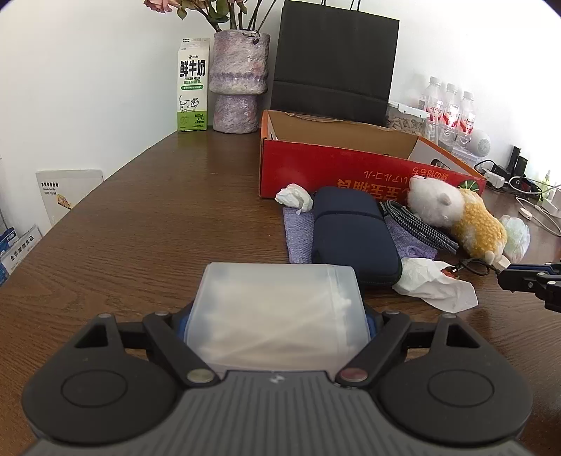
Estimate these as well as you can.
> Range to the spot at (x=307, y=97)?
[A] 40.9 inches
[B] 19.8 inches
B
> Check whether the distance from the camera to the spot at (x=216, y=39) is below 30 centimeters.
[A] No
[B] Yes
A
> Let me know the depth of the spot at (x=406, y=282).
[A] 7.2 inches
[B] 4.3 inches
A
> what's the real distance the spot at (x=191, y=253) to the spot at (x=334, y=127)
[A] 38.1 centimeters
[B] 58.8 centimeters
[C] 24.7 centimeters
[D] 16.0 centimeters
A
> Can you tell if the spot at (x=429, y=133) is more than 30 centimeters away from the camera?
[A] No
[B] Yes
B
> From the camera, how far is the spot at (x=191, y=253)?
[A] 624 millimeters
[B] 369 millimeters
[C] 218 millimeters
C
